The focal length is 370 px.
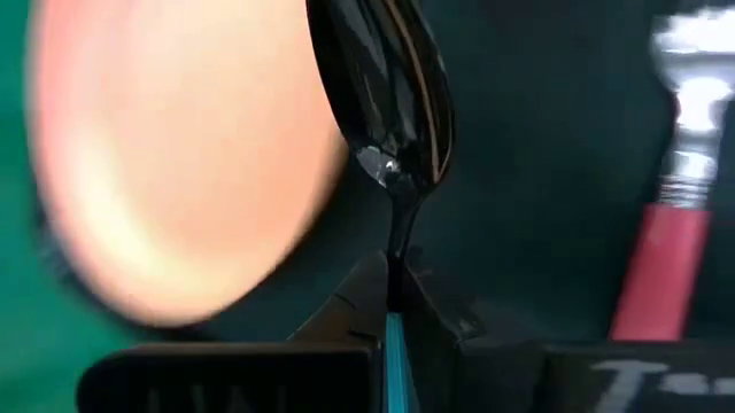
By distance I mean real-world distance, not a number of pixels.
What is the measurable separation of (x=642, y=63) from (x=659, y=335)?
92 mm

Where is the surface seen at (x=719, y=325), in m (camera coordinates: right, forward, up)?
(0.113, 0.118, -0.039)

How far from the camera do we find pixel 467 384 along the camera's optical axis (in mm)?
54

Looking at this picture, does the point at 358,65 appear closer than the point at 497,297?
Yes

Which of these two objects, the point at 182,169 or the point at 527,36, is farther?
the point at 182,169

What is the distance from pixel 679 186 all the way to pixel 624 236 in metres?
0.023

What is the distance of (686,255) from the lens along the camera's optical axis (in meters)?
0.119

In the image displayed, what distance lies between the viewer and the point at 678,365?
34mm

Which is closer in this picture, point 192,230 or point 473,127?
point 473,127

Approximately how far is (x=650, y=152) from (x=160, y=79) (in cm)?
27.6

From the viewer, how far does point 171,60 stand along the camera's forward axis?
0.244m

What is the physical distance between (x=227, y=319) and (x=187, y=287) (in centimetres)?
4.0

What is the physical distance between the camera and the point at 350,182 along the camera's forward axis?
184mm

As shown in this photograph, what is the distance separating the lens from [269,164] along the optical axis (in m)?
0.201

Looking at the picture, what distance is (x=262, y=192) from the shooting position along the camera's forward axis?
20.3cm

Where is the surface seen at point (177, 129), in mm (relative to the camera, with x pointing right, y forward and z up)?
(-124, 242, 50)

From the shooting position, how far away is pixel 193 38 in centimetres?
23.4

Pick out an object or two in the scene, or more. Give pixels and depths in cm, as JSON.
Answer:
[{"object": "spoon", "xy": [385, 92], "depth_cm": 8.8}, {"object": "pink-handled fork", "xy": [660, 246], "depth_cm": 12.2}]
